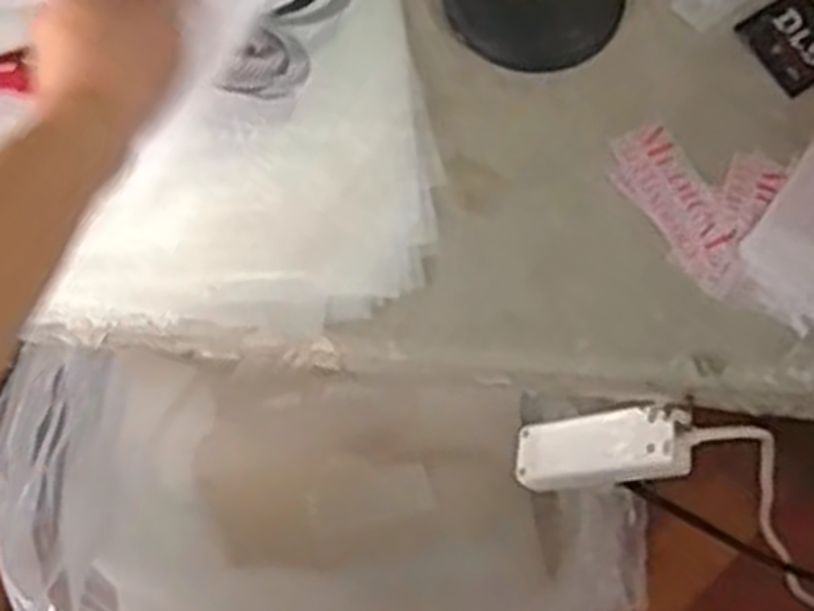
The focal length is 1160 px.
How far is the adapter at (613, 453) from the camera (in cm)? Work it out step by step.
Endpoints: (515, 456), (691, 438)
Physical size ≈ 11.5 cm
Apparent size = √((691 - 515)² + (456 - 438)²) = 177 px
Depth = focal length · physical size / apparent size = 1160 · 11.5 / 177 = 75.4 cm
